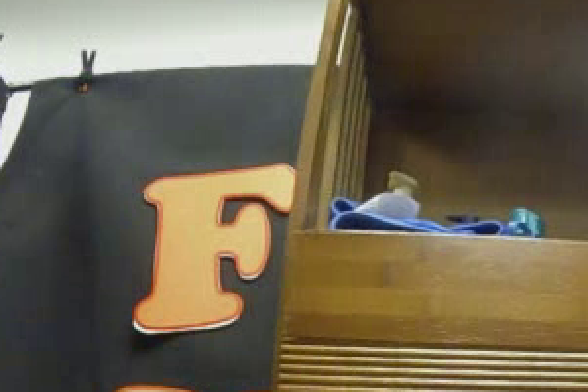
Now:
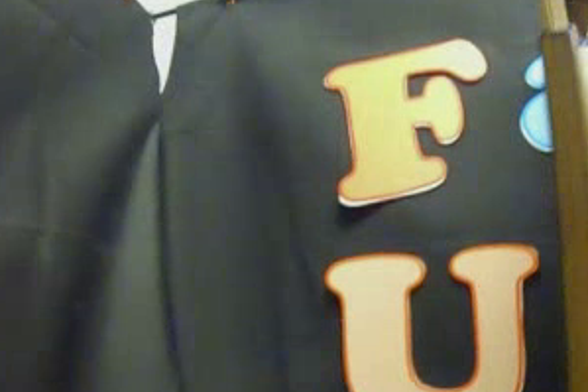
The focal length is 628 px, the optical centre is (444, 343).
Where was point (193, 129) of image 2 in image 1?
[15, 222]
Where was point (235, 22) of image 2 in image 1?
[80, 111]
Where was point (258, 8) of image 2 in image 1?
[104, 100]
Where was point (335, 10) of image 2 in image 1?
[175, 114]
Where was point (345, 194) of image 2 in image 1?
[140, 319]
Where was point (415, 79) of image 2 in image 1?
[231, 203]
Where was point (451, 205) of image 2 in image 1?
[241, 345]
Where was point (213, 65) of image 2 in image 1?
[48, 156]
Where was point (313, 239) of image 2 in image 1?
[108, 357]
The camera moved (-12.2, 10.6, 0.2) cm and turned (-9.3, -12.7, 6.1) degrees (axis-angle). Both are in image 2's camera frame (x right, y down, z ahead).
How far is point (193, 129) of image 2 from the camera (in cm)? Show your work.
In image 1: (15, 222)
Lens distortion: too large to triangulate
Depth by eye ≈ 100.5 cm
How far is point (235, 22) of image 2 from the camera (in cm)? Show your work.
In image 1: (80, 111)
Lens distortion: too large to triangulate
Depth by eye ≈ 106.9 cm
